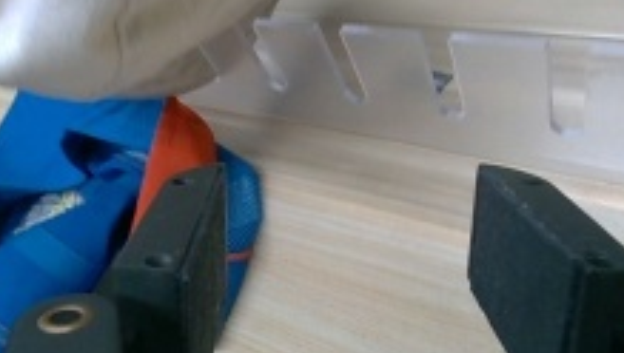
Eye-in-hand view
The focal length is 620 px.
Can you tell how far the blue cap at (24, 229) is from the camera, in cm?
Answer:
26.8cm
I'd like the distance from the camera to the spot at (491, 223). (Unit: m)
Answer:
0.097m
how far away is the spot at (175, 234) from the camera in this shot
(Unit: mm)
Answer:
81mm
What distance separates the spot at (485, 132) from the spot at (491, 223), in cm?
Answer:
13.3cm
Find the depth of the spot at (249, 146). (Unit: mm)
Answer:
292mm
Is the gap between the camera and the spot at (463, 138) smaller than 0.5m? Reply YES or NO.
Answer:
YES
